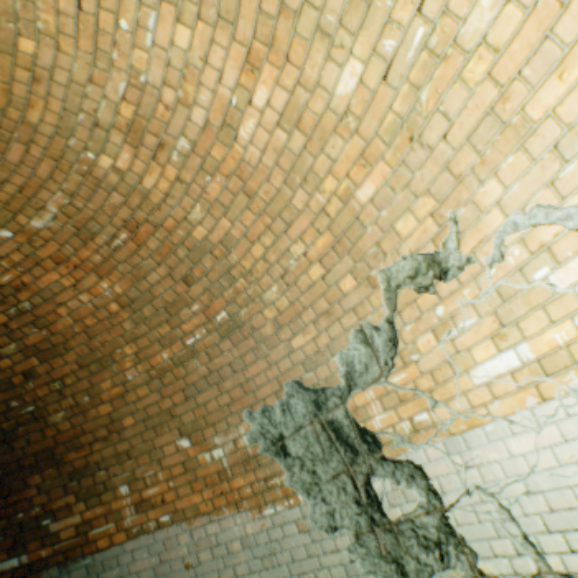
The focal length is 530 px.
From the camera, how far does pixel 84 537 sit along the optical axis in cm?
438

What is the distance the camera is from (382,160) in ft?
9.04

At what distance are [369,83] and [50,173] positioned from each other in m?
2.18

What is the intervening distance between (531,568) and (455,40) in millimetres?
2395

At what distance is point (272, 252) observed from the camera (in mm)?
3553

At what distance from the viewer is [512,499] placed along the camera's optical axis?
260 cm

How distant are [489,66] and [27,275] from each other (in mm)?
3496

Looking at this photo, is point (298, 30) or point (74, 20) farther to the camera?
point (74, 20)

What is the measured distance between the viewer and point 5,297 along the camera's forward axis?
4160 mm

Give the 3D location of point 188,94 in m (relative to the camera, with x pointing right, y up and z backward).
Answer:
(-0.57, 1.05, -3.02)

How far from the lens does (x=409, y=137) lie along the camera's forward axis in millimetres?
2584

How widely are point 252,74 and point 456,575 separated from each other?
9.62 ft

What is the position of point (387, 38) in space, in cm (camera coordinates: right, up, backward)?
(39, 102, -237)

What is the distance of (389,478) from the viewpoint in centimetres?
326

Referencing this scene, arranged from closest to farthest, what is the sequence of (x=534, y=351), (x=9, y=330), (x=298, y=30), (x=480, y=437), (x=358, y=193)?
(x=534, y=351), (x=298, y=30), (x=480, y=437), (x=358, y=193), (x=9, y=330)

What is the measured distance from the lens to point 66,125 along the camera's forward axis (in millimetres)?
3243

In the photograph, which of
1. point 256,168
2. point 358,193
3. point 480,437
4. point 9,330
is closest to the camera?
point 480,437

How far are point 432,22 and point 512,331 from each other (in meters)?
1.32

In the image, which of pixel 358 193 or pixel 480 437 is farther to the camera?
pixel 358 193

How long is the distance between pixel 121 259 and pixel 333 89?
6.93 feet

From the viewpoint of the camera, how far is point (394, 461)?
3223 millimetres

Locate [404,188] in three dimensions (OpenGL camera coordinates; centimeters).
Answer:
(55, 48, -275)

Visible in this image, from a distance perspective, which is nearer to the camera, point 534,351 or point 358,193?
point 534,351
